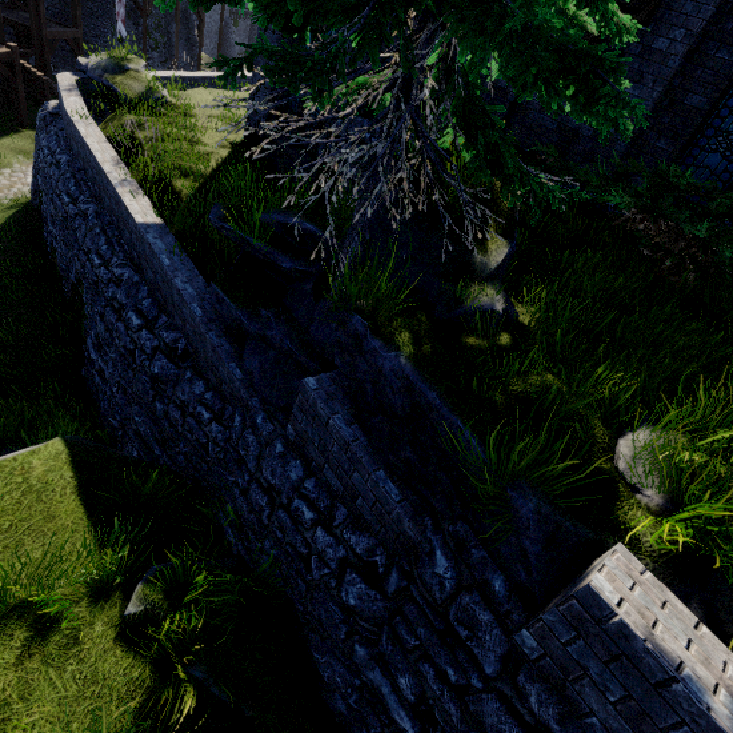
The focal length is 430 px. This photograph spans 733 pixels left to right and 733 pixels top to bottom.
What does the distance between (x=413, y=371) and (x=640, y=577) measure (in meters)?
2.25

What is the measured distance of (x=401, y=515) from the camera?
12.7ft

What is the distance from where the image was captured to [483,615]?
10.9 ft

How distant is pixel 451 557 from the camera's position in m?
3.55

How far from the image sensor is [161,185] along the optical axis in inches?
382

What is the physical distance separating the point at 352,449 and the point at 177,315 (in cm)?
491

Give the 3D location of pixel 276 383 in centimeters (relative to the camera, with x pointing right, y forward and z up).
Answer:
(-122, 593, -22)

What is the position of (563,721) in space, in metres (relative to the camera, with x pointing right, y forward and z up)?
(1.33, 2.93, -2.39)

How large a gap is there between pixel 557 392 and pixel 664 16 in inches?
311

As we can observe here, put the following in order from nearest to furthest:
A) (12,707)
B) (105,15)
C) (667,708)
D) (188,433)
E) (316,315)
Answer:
(667,708)
(12,707)
(316,315)
(188,433)
(105,15)

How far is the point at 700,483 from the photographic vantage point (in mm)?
3096

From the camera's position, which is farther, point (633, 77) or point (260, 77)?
point (260, 77)

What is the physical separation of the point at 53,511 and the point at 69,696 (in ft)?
7.44

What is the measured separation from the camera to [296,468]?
5.03 m

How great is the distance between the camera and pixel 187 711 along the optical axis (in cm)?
442

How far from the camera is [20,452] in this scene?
20.9ft

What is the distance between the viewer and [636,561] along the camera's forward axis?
111 inches

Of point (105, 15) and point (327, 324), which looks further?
point (105, 15)

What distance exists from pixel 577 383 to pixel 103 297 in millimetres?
9180

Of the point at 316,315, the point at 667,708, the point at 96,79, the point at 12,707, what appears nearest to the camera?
the point at 667,708

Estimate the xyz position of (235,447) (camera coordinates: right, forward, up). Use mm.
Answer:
(-1790, 6022, -1097)

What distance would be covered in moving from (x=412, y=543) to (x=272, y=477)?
2.04m

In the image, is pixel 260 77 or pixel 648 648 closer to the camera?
pixel 648 648
